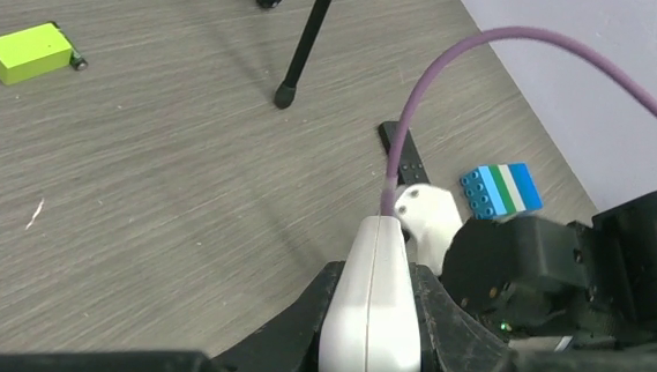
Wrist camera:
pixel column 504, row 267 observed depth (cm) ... 25.3
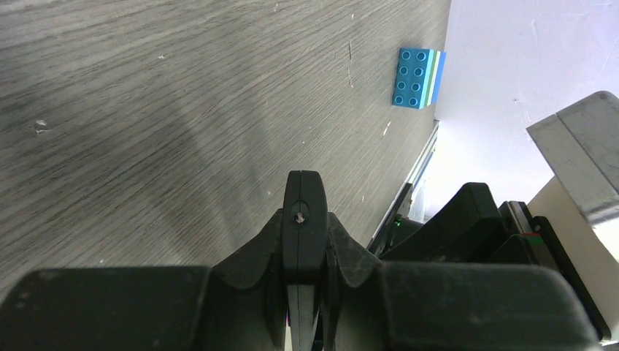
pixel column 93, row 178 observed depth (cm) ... 10.5
